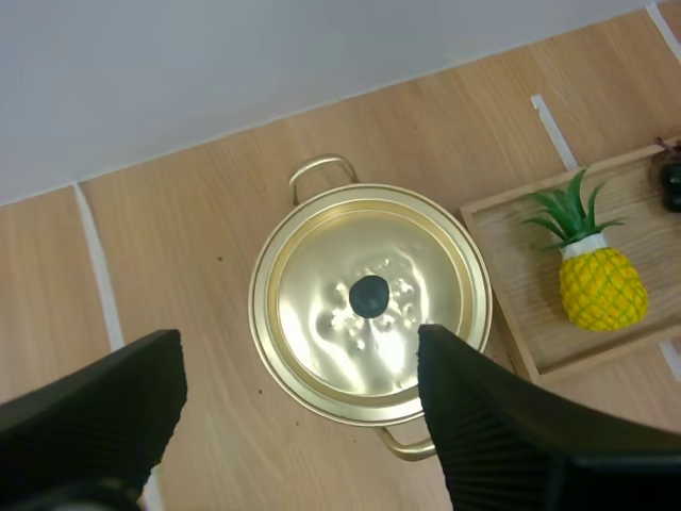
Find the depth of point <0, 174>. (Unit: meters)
0.347 m.
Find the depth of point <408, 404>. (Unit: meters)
0.278 m.
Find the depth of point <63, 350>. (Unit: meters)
0.356 m.
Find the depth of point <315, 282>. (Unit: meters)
0.298 m.
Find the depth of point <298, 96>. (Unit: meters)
0.387 m.
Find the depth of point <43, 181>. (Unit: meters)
0.375 m.
